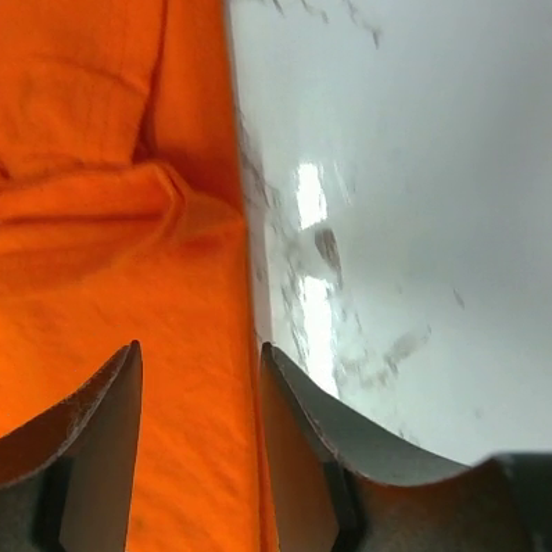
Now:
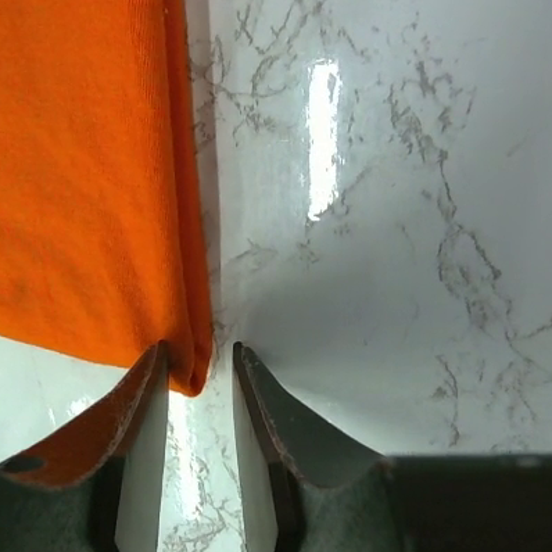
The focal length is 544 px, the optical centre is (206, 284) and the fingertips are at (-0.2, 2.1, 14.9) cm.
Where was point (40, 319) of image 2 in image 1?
[153, 544]
